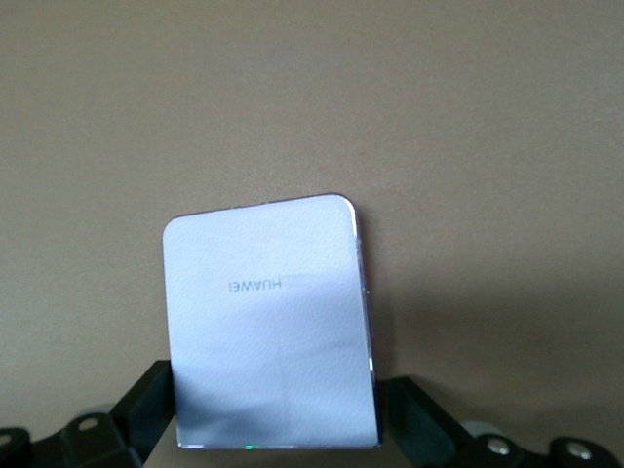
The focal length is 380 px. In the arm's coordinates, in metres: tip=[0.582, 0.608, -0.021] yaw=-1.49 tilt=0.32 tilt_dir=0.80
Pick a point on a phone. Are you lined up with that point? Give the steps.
Phone: at (270, 322)
Going straight down, the gripper lands at: (289, 372)
Gap right in the image ≈ 0.003 m
Gap up in the image ≈ 0.026 m
Image right, in the arm's axes = (cos(yaw), sin(yaw)) = (cos(-1.49), sin(-1.49)) = (0.081, -0.997)
Image up, in the arm's axes = (-sin(yaw), cos(yaw)) = (0.997, 0.081)
Move = gap right × image right + gap up × image up = 0.003 × (0.081, -0.997) + 0.026 × (0.997, 0.081) = (0.026, -0.001) m
Goal = tip + move = (0.582, 0.608) + (0.026, -0.001) = (0.608, 0.607) m
Distance to move = √(0.026² + (-0.001)²) = 0.026 m
Lined up (within 0.02 m)? 0.026 ≥ 0.02, so no
